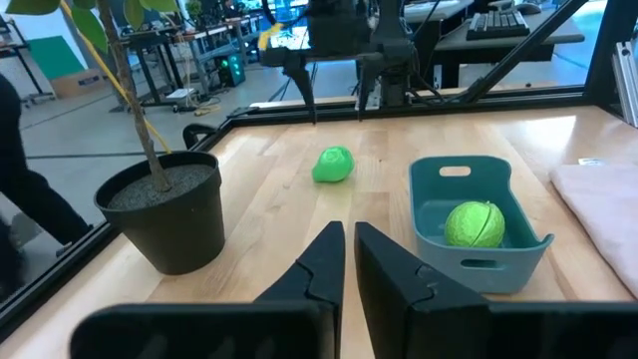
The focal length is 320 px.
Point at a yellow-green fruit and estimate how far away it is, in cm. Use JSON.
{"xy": [476, 224], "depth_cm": 28.3}
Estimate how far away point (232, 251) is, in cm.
35.9
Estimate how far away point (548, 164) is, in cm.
42.5
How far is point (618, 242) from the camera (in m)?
0.279
